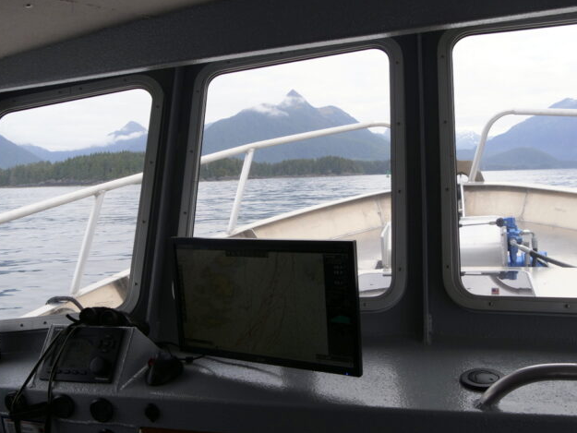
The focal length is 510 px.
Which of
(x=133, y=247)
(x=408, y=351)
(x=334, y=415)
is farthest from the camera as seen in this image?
(x=133, y=247)

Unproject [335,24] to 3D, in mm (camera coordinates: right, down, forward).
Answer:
(151, -618, 1656)

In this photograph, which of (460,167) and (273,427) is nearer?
(273,427)

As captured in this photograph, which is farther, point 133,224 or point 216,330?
point 133,224

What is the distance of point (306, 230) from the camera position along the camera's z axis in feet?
7.24

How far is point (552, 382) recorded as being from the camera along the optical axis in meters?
1.59

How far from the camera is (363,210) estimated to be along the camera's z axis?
6.82 ft

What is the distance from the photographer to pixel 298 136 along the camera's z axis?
2.17m

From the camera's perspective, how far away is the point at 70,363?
1.81 m

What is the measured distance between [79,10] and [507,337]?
194 centimetres

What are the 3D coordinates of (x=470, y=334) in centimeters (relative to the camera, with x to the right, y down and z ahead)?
(69, 45, 194)

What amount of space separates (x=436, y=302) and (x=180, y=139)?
1.28 metres

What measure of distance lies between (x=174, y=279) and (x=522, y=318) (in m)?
1.27

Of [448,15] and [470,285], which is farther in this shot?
[470,285]

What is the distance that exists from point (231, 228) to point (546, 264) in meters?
1.30

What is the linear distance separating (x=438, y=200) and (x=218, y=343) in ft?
3.20

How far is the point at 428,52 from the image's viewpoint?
1.94 m

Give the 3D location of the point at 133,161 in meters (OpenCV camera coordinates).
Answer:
(-0.71, -0.25, 2.30)

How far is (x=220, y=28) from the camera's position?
71.2 inches

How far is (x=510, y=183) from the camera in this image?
6.45ft

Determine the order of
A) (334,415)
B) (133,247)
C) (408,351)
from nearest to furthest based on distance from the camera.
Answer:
1. (334,415)
2. (408,351)
3. (133,247)

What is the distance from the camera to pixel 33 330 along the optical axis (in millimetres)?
2264

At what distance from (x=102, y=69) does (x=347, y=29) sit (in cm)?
97
